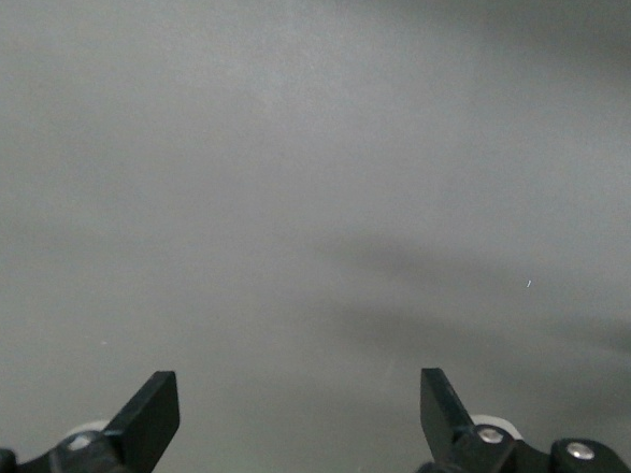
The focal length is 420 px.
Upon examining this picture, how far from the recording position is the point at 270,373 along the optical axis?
1.796 ft

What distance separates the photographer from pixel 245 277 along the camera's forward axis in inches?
20.55

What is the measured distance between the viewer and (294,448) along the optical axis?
1.869 feet

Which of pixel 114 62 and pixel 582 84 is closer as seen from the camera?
pixel 582 84

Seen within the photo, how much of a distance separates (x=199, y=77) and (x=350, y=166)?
199mm

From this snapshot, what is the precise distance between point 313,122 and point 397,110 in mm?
94

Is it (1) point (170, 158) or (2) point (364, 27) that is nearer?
(2) point (364, 27)

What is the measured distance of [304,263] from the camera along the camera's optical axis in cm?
50.9

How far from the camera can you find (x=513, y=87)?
440mm

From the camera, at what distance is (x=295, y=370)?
54.3 cm

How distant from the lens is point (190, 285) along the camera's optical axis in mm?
532

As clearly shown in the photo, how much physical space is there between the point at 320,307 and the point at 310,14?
336 mm

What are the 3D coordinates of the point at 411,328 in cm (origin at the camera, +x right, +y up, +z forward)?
(11.9, -11.4, 51.2)

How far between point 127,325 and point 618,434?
2.130 ft

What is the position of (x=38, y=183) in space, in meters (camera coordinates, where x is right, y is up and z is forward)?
(-0.345, 0.066, 0.524)

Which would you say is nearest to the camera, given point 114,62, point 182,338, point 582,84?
point 582,84

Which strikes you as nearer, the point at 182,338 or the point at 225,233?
the point at 225,233

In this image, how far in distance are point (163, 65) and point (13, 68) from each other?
7.21 inches

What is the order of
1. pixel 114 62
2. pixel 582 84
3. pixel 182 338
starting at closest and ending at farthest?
pixel 582 84, pixel 114 62, pixel 182 338

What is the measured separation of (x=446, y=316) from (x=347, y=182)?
0.20 metres

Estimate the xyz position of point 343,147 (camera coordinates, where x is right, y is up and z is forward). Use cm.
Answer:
(3.2, 10.1, 47.4)

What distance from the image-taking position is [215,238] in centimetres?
51.5

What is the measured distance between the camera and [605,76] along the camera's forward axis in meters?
0.43
